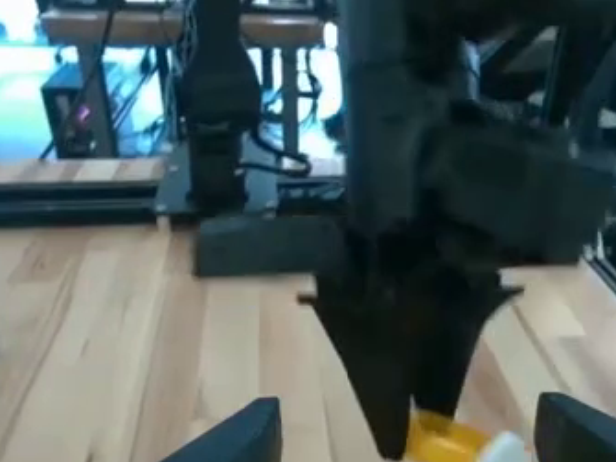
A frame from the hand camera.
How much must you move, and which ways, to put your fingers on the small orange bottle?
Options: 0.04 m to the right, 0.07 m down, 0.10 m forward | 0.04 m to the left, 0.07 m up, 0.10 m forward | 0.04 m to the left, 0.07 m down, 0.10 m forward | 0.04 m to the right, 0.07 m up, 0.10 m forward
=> 0.04 m to the right, 0.07 m down, 0.10 m forward
